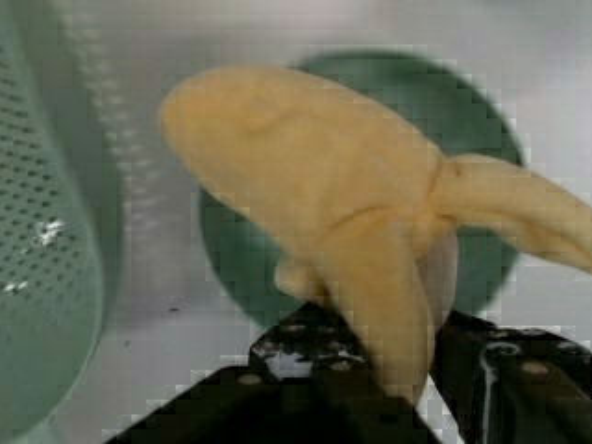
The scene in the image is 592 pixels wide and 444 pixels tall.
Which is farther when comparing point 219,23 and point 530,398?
point 219,23

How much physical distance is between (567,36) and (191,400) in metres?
0.318

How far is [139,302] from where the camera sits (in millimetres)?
305

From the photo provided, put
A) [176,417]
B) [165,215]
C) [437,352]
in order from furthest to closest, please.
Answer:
[165,215] > [437,352] > [176,417]

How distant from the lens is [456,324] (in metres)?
0.151

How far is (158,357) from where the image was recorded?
1.004ft

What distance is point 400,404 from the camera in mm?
92

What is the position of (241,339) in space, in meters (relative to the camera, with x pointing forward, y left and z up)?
(0.307, 0.029, -0.063)

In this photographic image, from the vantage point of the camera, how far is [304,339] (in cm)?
13.1

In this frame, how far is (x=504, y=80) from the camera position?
0.326 m

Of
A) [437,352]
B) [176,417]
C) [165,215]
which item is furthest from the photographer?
[165,215]

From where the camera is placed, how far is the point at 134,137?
305 mm

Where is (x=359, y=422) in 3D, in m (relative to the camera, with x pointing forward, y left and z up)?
(0.086, -0.009, -0.030)

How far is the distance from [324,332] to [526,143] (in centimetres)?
23.4

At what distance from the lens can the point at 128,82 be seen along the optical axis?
30.6 cm

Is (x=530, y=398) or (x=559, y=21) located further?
(x=559, y=21)

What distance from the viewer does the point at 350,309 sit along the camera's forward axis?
153 millimetres

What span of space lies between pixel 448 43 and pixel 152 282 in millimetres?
211

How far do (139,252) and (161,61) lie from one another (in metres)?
0.105

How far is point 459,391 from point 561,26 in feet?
0.866

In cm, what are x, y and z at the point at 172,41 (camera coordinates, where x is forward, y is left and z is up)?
(30.9, 6.7, 9.9)

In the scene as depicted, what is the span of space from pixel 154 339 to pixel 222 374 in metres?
0.210

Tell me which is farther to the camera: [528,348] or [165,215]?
[165,215]
